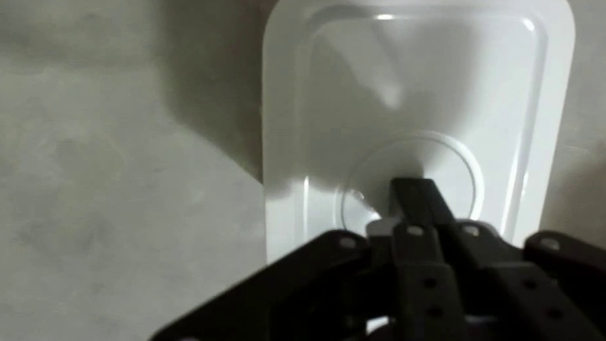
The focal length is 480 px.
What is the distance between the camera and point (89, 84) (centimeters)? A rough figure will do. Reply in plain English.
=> The camera is separated from point (89, 84) by 30 centimeters.
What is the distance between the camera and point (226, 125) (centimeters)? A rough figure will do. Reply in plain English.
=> The camera is separated from point (226, 125) by 32 centimeters.
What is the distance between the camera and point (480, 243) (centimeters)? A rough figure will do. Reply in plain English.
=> The camera is separated from point (480, 243) by 12 centimeters.
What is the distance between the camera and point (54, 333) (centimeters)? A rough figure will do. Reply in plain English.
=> The camera is separated from point (54, 333) by 37 centimeters.
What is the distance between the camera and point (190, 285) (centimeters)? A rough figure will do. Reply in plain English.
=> The camera is separated from point (190, 285) by 37 centimeters.
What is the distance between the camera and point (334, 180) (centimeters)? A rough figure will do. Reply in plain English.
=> The camera is separated from point (334, 180) by 18 centimeters.
